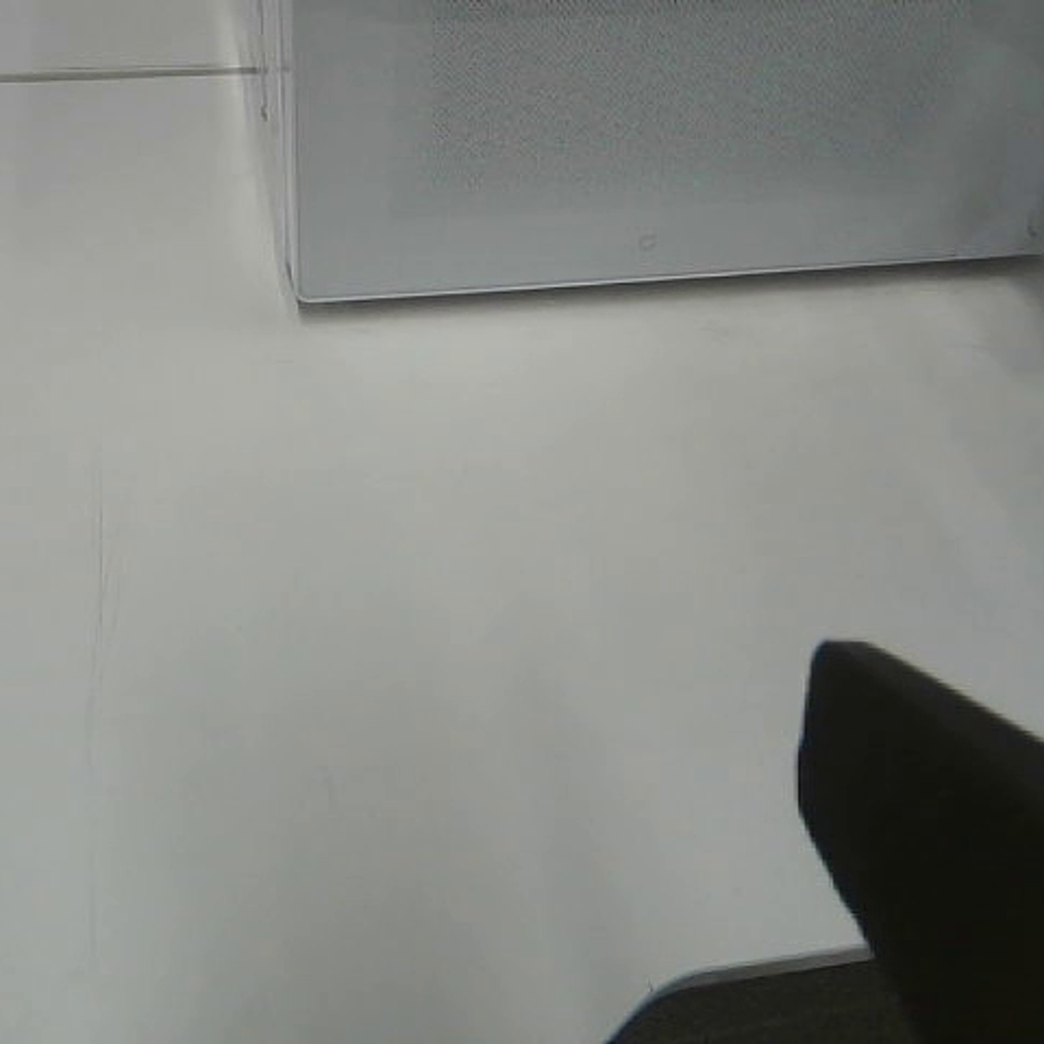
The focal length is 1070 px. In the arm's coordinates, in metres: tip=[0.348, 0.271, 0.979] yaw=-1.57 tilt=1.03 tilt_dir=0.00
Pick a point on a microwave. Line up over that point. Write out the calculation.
Microwave: at (464, 146)
Where the gripper would land: below the picture
Offset right in the picture ≈ 0.043 m
Offset up in the picture ≈ 0.343 m
Picture right, in the arm's axes = (cos(yaw), sin(yaw)) = (cos(-1.57), sin(-1.57)) = (0.001, -1.000)
Picture up, in the arm's axes = (-sin(yaw), cos(yaw)) = (1.000, 0.001)
Move = offset right × picture right + offset up × picture up = 0.043 × (0.001, -1.000) + 0.343 × (1.000, 0.001) = (0.343, -0.043) m
Target = tip + move = (0.348, 0.271) + (0.343, -0.043) = (0.691, 0.228) m
Distance to move = √(0.343² + (-0.043)²) = 0.346 m
Lined up to begin with (within 0.02 m)? 0.346 ≥ 0.02, so no
